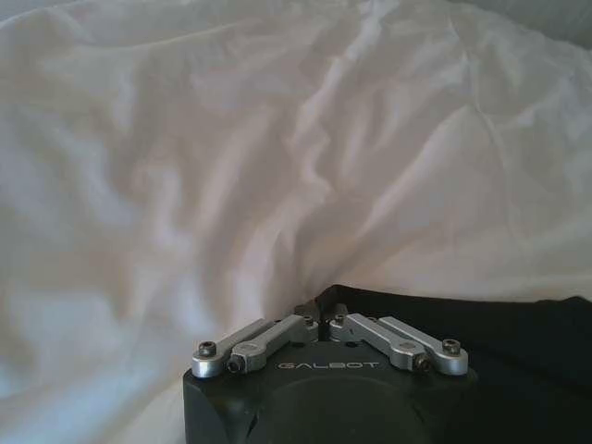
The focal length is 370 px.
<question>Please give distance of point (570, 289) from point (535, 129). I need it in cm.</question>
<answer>28.8cm</answer>
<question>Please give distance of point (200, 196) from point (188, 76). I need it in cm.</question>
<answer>15.3cm</answer>
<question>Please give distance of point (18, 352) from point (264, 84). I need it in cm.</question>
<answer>30.3cm</answer>
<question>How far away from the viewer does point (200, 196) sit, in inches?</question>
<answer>9.3in</answer>
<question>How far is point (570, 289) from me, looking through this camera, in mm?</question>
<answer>273mm</answer>
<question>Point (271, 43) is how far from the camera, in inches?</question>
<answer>17.1in</answer>
